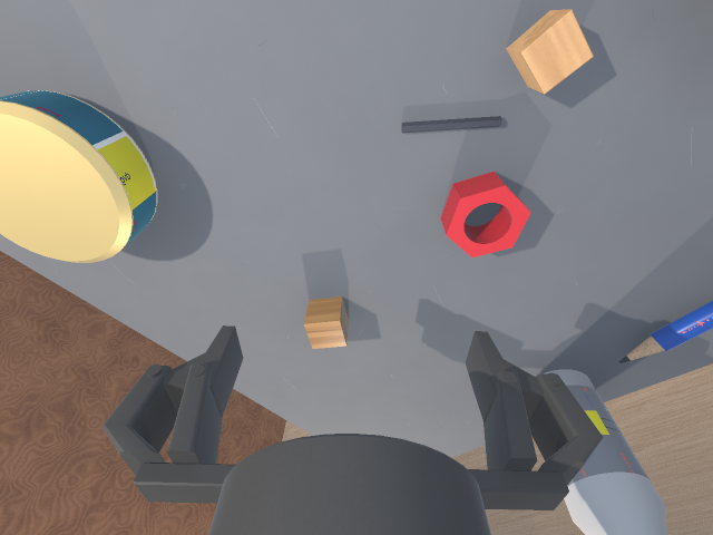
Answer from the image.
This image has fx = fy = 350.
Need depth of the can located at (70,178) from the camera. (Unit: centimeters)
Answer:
approximately 16.7 cm
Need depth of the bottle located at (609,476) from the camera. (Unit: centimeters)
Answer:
approximately 21.9 cm
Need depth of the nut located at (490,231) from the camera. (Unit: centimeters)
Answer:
approximately 20.3 cm
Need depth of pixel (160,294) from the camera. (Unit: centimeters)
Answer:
approximately 25.4 cm
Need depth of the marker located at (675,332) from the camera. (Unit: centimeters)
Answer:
approximately 24.2 cm
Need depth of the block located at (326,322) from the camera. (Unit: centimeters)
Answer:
approximately 23.0 cm
